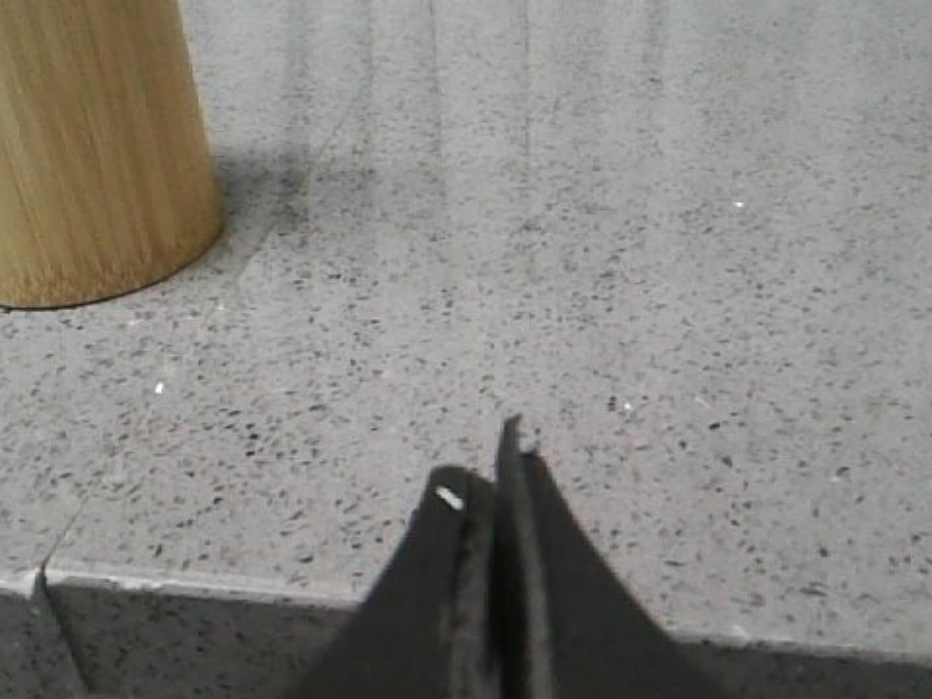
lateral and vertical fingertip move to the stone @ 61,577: 0.085 meters to the left and 0.053 meters down.
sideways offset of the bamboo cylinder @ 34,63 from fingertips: 0.112 meters to the left.
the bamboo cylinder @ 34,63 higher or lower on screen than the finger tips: Higher.
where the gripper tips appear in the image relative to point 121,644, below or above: Above.
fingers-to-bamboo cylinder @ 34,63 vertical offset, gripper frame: 0.036 meters up.
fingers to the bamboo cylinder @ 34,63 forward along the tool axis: 0.142 meters.
